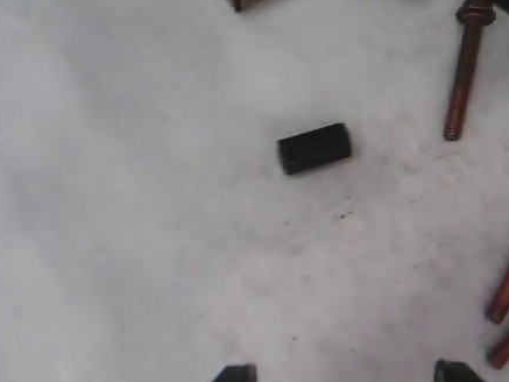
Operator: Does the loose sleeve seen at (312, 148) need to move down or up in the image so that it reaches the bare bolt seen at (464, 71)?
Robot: up
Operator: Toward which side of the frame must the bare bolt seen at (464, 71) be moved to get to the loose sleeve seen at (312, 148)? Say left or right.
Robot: left
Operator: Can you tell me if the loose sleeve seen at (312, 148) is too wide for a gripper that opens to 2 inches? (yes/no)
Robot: no
